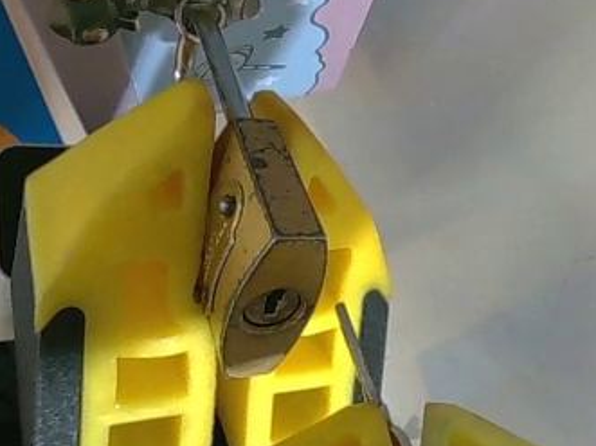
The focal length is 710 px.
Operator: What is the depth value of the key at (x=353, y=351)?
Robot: 0.123 m
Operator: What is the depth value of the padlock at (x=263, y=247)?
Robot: 0.092 m
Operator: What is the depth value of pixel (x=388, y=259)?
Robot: 0.306 m
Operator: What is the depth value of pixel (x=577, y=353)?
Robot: 0.179 m
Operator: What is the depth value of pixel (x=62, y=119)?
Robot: 0.737 m
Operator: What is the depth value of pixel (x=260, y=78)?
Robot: 0.183 m
